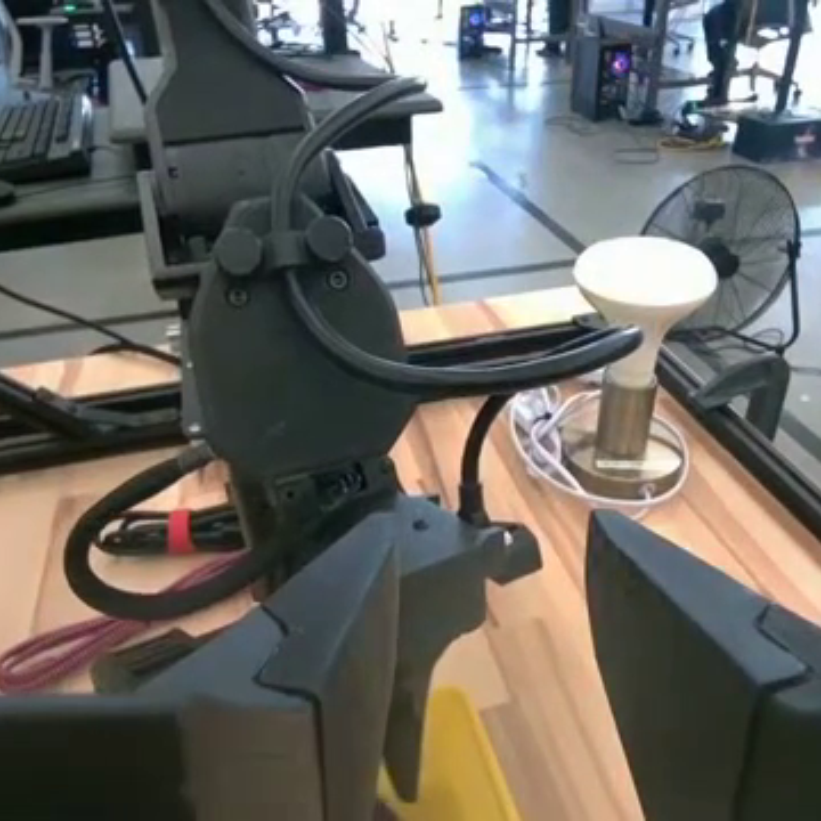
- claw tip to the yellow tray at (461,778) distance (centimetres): 28.4
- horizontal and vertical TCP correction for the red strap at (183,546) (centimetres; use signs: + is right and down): (-17.8, 20.4)
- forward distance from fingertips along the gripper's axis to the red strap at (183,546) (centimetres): 34.5
